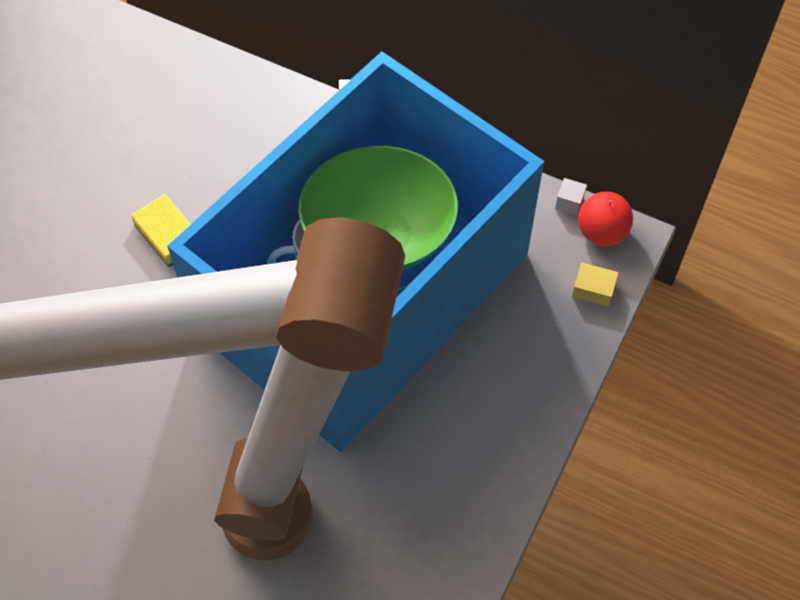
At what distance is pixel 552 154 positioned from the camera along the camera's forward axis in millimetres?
2245

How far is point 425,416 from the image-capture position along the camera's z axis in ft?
5.20

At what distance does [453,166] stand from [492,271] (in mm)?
150

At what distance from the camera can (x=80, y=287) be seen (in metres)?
1.67

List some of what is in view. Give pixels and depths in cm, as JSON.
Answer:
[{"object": "sponge", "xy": [160, 225], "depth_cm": 168.9}, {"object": "bowl", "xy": [385, 196], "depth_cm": 161.7}]

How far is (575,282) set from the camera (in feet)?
5.41

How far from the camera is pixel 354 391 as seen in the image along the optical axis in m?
1.46

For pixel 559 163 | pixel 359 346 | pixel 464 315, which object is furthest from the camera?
pixel 559 163

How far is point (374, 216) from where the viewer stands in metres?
1.60

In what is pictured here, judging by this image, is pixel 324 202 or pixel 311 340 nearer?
pixel 311 340

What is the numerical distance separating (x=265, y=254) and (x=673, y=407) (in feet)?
3.19

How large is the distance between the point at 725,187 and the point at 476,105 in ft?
2.00

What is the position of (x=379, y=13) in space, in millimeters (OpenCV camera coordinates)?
(-35, -493, 2147)

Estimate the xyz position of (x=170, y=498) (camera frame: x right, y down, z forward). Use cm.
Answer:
(-28.2, 24.4, 153.3)

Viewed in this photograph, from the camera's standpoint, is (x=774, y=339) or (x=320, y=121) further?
(x=774, y=339)

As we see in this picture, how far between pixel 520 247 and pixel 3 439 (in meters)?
0.71

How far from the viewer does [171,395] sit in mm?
1599

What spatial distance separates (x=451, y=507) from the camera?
5.012 ft
